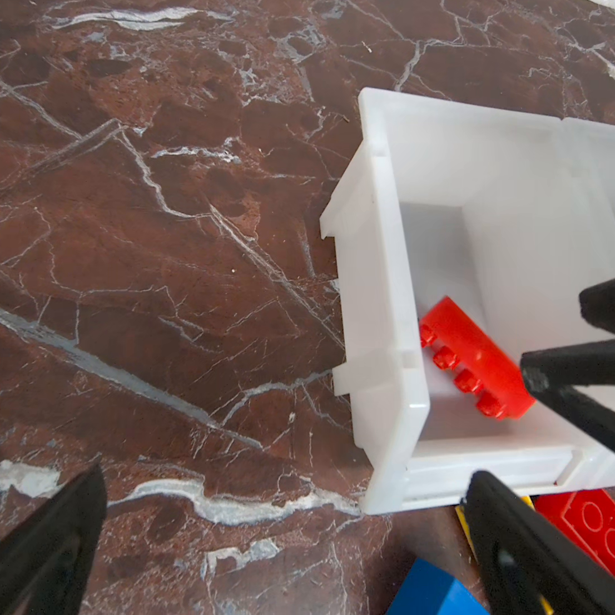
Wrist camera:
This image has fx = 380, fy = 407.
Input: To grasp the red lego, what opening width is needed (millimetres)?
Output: 30 millimetres.
